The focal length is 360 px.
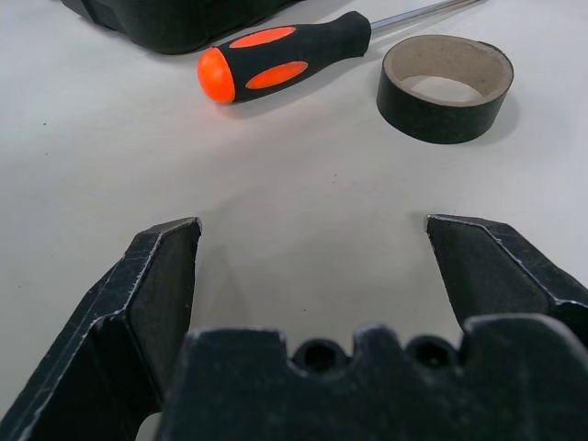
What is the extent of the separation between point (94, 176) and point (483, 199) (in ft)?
0.473

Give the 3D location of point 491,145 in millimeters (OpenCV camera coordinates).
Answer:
(80, -29, 143)

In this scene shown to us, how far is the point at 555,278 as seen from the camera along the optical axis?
6.2 cm

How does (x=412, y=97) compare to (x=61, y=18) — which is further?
(x=61, y=18)

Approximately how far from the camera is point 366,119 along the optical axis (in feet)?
0.512

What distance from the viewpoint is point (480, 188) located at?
0.424ft

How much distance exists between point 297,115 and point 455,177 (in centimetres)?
7.0

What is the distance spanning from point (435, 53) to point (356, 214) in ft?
0.297

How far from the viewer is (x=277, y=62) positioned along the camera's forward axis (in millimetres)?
151

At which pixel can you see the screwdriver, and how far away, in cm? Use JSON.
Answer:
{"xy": [285, 62], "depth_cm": 15.3}

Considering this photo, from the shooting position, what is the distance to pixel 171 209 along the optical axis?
0.127 metres

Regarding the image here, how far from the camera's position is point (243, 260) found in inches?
4.47

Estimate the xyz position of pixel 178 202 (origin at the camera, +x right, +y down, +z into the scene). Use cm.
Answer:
(-4.0, -0.6, 12.9)

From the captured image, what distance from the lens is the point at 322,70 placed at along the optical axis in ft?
0.587

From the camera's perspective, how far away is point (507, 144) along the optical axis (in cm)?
14.2

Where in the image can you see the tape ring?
(446,87)

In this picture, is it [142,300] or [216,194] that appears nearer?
[142,300]

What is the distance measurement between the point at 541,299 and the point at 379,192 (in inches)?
2.93

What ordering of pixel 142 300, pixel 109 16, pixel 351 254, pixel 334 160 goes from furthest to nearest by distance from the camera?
pixel 109 16, pixel 334 160, pixel 351 254, pixel 142 300
